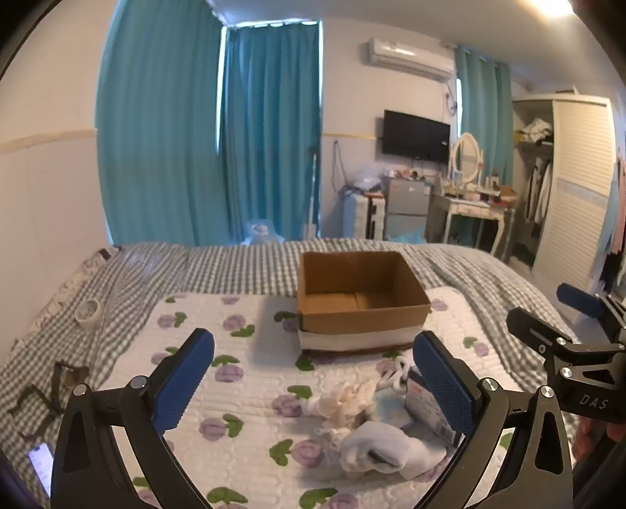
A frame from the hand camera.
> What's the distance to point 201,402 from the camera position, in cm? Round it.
It's roughly 31 centimetres from the lens.
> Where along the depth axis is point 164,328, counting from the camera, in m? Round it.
Close to 0.43 metres.
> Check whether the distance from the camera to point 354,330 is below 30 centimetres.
nope
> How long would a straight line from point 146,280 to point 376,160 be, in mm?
approx 2095 millimetres
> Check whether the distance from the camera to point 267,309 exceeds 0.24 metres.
yep
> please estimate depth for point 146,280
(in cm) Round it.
56 centimetres, roughly.
